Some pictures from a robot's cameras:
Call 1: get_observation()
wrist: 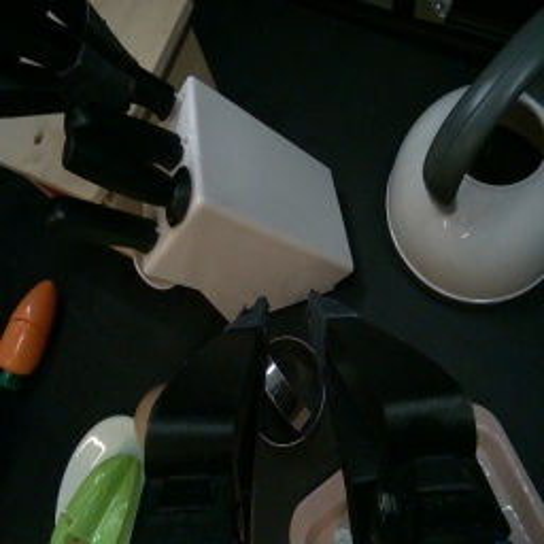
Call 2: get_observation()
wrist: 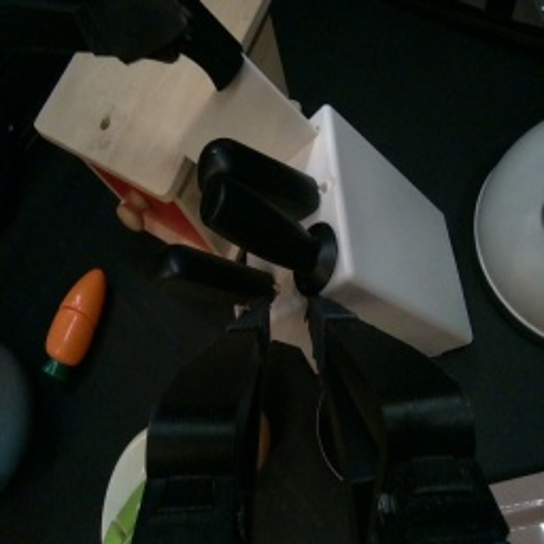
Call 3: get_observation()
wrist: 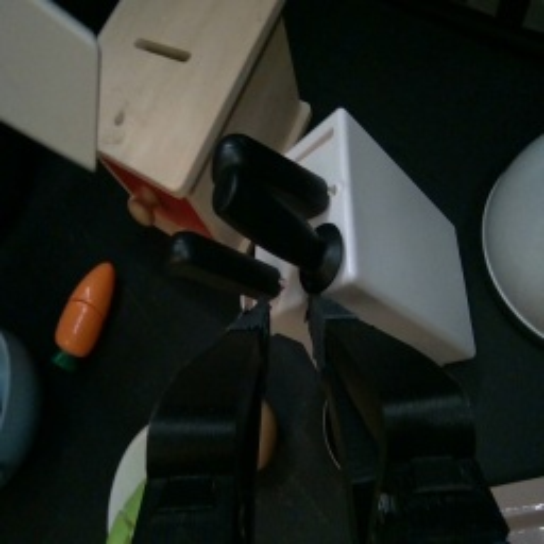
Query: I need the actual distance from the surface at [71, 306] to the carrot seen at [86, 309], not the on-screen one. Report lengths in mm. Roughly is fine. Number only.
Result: 14
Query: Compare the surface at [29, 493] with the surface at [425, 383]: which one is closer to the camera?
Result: surface at [425, 383]
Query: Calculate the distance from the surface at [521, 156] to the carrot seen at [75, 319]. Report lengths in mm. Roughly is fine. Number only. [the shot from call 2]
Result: 381
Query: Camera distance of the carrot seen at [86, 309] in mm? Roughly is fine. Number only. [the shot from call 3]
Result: 323
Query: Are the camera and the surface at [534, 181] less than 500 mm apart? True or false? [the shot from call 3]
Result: True.
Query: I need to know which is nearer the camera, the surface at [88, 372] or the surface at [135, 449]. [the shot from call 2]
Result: surface at [135, 449]
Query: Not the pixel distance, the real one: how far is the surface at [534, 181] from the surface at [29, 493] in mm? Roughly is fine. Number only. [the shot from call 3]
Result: 456
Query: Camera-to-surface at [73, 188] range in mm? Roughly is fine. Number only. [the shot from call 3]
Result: 444
